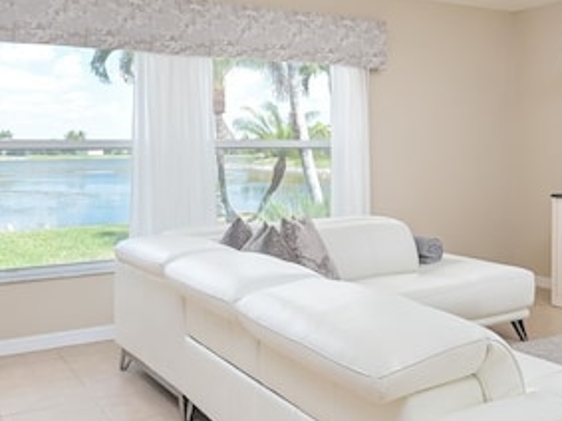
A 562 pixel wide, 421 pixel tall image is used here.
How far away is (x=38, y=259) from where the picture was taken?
4.85 m

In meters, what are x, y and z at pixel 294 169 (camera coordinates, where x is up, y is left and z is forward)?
(0.34, -0.12, 5.64)

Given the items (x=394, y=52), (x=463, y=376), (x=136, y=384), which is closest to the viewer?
(x=463, y=376)

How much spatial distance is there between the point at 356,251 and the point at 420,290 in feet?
1.80

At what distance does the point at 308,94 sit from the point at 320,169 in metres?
0.63

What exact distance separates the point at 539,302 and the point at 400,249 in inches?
69.9

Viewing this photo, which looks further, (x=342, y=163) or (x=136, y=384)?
(x=342, y=163)

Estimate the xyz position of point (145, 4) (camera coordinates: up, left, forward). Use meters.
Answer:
(1.41, 0.91, 4.75)

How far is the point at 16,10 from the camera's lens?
14.5 feet

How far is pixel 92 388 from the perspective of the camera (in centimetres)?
397

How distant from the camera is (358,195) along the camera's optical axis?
5.67 m

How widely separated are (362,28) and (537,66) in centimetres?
186

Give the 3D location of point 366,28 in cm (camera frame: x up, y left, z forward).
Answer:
(149, -70, 555)

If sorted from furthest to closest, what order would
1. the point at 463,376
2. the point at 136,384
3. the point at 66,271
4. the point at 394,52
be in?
1. the point at 394,52
2. the point at 66,271
3. the point at 136,384
4. the point at 463,376

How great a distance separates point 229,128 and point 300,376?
3312mm

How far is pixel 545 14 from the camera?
20.0 ft

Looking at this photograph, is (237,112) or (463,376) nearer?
(463,376)

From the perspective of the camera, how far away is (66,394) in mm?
3894

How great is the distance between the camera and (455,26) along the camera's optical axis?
6111 mm

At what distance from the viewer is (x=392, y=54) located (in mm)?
5825

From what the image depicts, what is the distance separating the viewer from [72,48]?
477cm

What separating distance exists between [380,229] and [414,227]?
1.52 meters

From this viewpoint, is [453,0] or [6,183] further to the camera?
[453,0]
